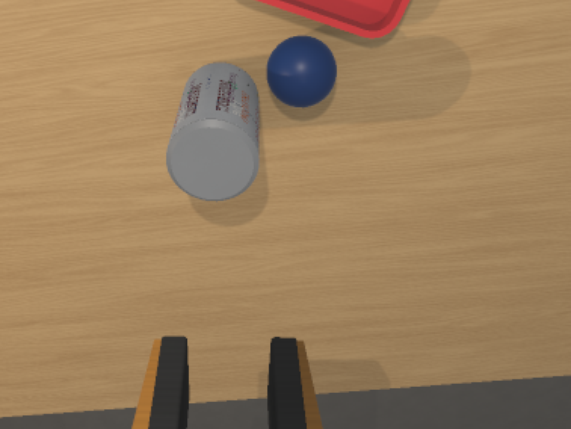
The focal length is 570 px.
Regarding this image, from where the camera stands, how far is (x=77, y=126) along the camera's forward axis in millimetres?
506

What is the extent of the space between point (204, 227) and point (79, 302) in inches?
7.00

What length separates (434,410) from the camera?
1886 millimetres

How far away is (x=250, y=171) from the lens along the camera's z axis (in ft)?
1.315

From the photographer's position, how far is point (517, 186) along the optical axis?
56.4 centimetres

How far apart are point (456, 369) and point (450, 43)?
404mm

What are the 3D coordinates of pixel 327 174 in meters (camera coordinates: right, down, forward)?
(0.039, -0.038, 0.547)

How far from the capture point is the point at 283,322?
2.143 ft

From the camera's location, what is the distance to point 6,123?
501 mm

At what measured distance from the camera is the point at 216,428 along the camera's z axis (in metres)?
1.906

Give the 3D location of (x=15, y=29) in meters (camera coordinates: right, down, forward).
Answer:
(-0.223, -0.153, 0.455)

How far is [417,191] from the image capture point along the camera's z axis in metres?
0.562
